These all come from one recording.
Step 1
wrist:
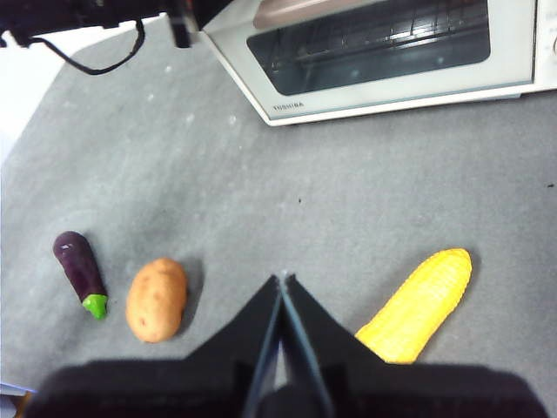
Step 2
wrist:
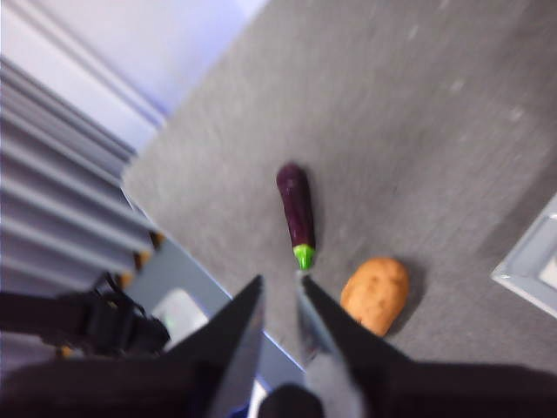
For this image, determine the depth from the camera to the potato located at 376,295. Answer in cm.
It's about 40.9 cm away.
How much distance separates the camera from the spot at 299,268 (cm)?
Roughly 53.2 cm.
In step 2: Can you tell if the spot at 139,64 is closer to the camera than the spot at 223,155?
No.
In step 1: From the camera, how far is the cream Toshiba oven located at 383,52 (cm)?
Depth: 37.8 cm.
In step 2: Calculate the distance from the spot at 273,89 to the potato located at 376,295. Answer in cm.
Around 46.2 cm, point to point.
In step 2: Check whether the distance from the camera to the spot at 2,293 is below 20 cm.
No.
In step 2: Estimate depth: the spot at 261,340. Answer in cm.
Maybe 11.7 cm.
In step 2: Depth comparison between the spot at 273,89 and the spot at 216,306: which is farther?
That's the spot at 273,89.
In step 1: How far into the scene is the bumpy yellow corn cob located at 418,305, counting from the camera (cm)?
Approximately 30.6 cm.
